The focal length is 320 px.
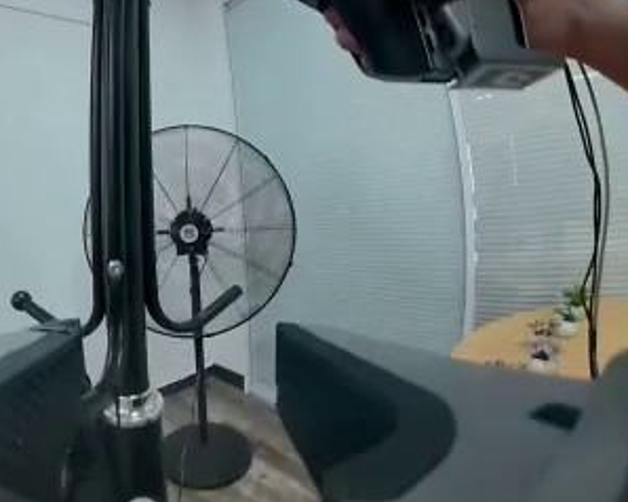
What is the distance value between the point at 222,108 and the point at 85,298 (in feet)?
4.104

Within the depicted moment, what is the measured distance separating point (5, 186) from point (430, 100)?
1743 mm

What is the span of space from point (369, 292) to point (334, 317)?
21.8 cm

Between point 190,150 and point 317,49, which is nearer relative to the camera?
point 190,150

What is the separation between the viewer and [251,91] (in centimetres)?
152.9

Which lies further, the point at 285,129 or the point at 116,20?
the point at 285,129

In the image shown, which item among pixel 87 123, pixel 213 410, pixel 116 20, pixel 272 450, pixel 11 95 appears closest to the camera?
pixel 116 20

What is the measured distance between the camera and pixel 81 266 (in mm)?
1186

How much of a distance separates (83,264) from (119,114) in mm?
1360

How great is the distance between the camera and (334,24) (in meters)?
0.205

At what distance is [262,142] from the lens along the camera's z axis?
1556 millimetres

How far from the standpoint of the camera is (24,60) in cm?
80.8

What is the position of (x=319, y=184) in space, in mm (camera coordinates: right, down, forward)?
(31, -294, 1456)

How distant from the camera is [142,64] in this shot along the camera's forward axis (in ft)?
0.646

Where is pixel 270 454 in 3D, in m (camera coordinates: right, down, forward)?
(-0.134, 0.939, 1.421)

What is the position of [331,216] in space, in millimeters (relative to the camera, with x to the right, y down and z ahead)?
(81, -151, 1458)

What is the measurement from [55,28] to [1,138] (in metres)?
0.643

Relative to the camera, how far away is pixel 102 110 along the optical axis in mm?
177

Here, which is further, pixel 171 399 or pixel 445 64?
pixel 171 399

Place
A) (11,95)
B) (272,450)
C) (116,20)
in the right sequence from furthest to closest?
1. (272,450)
2. (11,95)
3. (116,20)

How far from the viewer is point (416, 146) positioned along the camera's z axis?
1237 mm

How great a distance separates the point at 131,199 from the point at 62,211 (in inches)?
51.18

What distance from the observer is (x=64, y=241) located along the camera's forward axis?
3.623 feet
